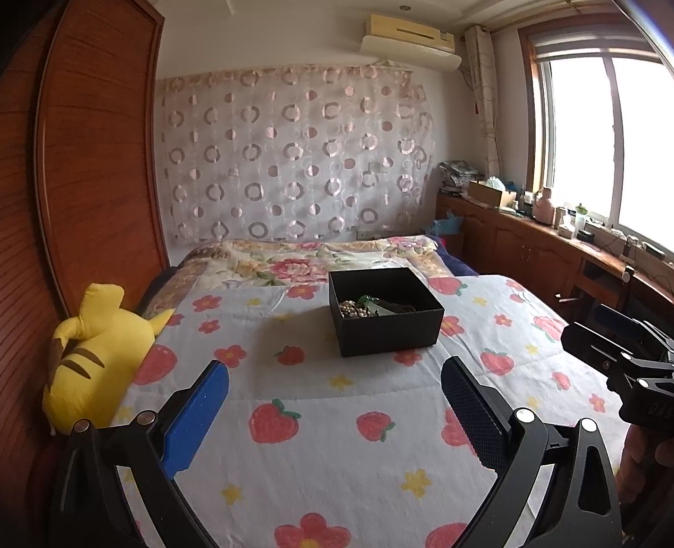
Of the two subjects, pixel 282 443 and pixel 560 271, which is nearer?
pixel 282 443

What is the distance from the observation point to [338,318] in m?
0.314

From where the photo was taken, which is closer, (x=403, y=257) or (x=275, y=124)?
(x=403, y=257)

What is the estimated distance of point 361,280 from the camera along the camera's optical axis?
1.315 ft

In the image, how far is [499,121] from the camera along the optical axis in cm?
169.5

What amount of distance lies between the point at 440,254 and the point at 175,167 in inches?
80.82

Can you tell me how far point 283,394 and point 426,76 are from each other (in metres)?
2.583

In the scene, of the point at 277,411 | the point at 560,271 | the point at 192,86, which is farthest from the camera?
the point at 192,86

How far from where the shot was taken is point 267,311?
39.8 centimetres

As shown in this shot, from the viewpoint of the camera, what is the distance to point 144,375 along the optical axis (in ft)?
0.824

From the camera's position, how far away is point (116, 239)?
0.730 metres

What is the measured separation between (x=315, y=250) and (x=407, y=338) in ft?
3.821

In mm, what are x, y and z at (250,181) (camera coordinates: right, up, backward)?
(-681, 736, -1943)

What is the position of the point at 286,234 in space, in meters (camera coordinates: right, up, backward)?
(-0.417, 0.328, -2.180)

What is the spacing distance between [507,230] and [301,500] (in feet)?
5.902

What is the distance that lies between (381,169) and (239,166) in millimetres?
1150

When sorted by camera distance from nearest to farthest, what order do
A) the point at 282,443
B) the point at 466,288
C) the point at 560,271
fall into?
1. the point at 282,443
2. the point at 466,288
3. the point at 560,271

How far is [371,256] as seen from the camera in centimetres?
136.2

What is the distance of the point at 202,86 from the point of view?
152.7 cm

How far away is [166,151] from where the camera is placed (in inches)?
65.88

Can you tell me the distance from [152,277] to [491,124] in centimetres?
258.9

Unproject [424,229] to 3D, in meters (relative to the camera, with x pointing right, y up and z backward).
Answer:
(0.715, 0.366, -2.073)

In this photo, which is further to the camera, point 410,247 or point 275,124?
point 275,124
